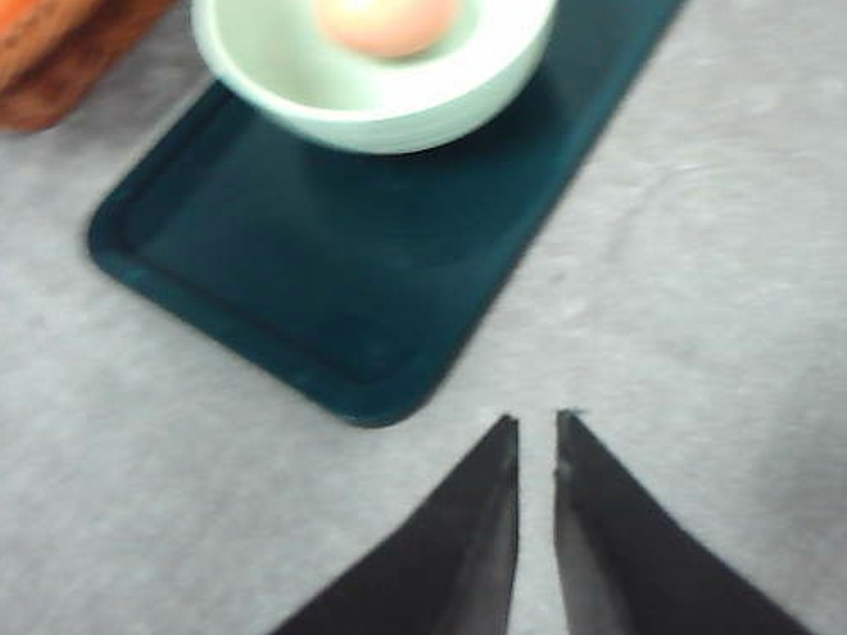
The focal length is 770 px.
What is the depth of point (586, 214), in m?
0.307
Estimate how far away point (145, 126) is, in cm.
34.4
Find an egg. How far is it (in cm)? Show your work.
Pixel: (387, 5)
Edges: (316, 5), (457, 5)
Size in pixels = 457 − 316 = 141 px
Actual size ≈ 5.7 cm
Depth = focal length × actual size / size in pixels = 770 × 5.7 / 141 = 31.1 cm
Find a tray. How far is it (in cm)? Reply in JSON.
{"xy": [342, 269], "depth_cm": 30.1}
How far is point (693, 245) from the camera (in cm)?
29.8
